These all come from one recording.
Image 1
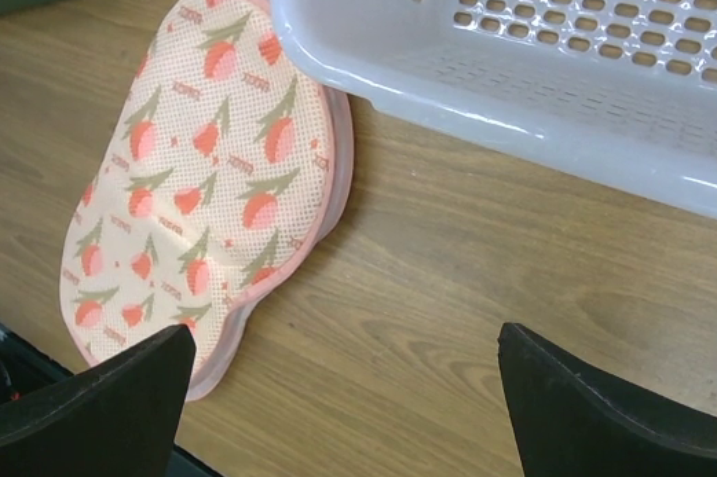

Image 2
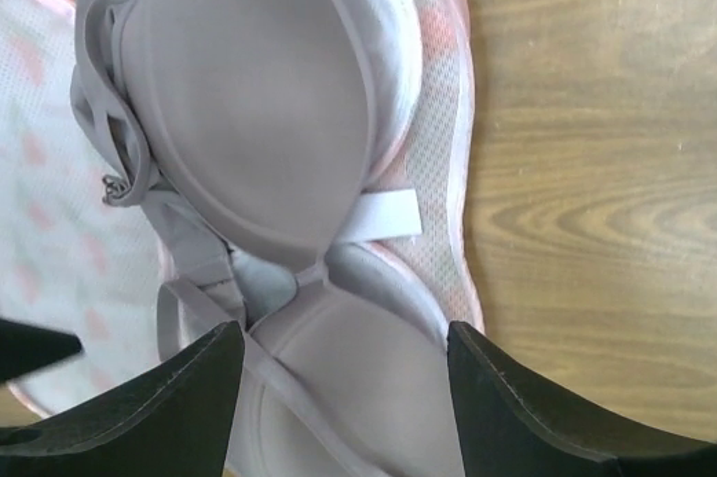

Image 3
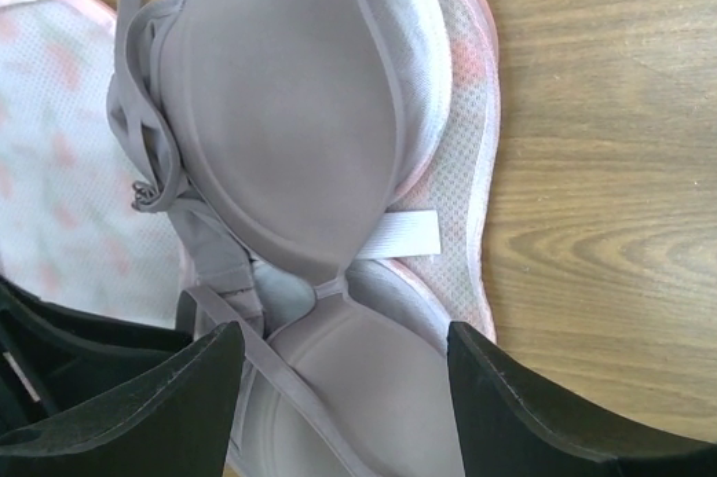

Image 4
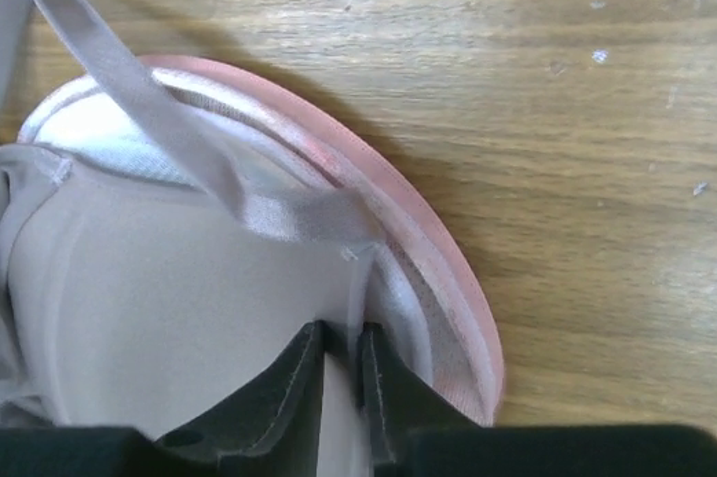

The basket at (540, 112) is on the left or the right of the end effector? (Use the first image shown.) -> Right
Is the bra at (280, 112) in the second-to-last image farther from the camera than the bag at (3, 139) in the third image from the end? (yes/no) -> No
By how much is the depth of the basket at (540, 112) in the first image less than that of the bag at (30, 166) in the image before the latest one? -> 15.4 cm
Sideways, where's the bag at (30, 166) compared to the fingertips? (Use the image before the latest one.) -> Left by 21.1 cm
